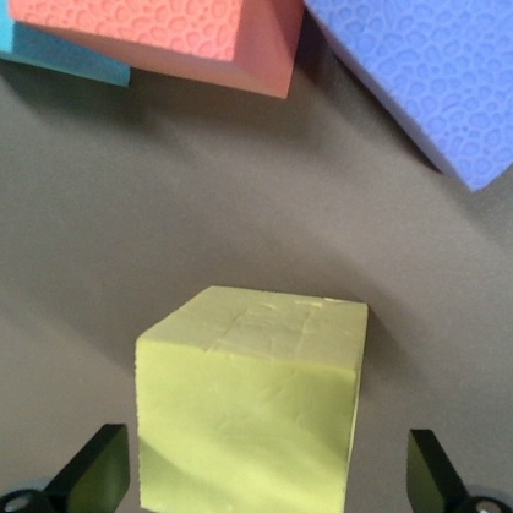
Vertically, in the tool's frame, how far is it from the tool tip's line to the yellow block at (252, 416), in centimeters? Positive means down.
-2.8

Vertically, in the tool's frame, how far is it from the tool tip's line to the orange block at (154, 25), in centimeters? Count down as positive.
-12.4

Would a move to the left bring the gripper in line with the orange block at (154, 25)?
yes

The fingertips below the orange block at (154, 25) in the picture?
yes

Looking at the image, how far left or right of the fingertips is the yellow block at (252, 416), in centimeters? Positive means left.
0.2

